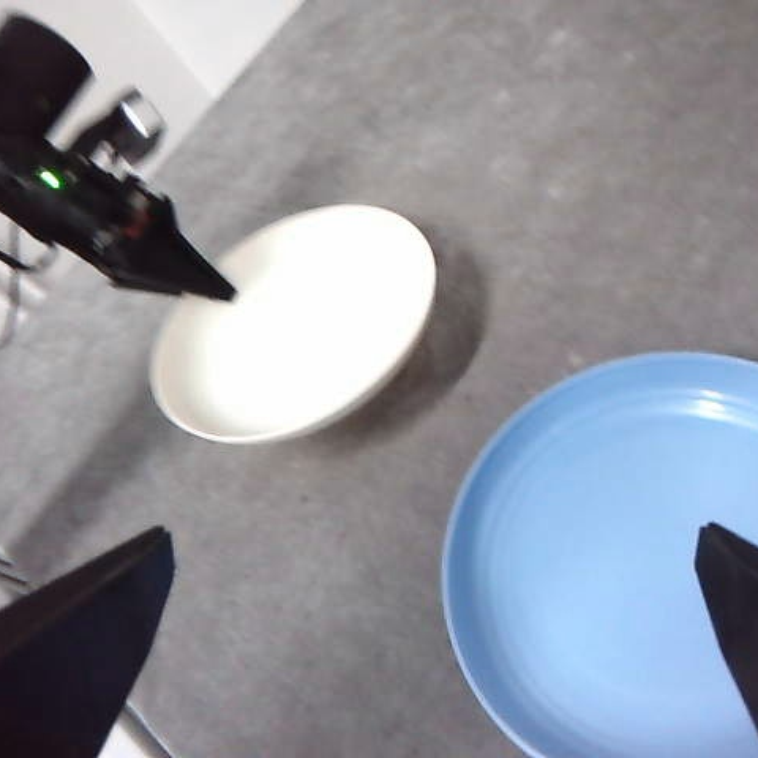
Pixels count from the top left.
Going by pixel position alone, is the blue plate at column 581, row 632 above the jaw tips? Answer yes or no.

no

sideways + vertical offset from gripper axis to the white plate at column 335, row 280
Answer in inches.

left by 2.8 in; down by 1.9 in

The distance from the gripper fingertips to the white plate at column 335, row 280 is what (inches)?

15.9 in

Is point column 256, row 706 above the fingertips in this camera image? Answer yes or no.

no

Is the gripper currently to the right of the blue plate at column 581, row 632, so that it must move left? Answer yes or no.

no

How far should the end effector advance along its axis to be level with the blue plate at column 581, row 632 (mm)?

155 mm

